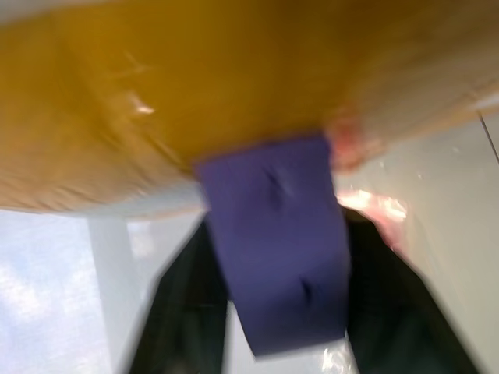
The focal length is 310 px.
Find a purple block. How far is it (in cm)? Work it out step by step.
Pixel: (276, 224)
Edge pixels: (218, 260), (345, 233)
Size in the image = sqrt((345 - 218)^2 + (260 - 233)^2) = 130 px
Actual size: about 2.7 cm
Distance = focal length * actual size / size in the image = 310 * 2.7 / 130 = 6.4 cm
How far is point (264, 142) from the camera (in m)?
0.066
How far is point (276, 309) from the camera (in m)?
0.068
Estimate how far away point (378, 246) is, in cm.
7.2
